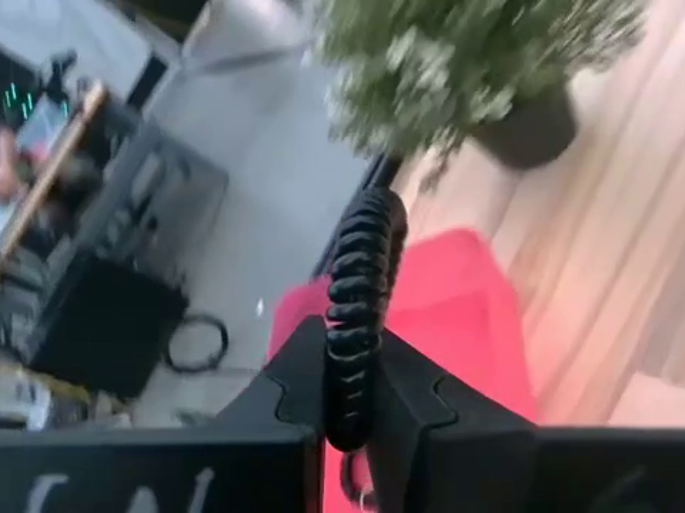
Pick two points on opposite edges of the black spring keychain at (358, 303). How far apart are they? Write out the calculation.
Actual size ~ 5.1 cm
Edge pixels: (333, 444), (379, 188)
Size in pixels = sqrt((379 - 333)**2 + (444 - 188)**2) = 260 px
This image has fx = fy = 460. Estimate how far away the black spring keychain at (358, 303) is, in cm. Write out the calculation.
Depth = focal length * actual size / size in pixels = 460 * 5.1 / 260 = 9.0 cm
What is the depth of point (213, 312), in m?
2.27
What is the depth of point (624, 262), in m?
0.29
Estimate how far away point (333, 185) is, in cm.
204.7
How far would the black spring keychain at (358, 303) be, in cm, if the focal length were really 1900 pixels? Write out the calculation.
Depth = focal length * actual size / size in pixels = 1900 * 5.1 / 260 = 37.3 cm
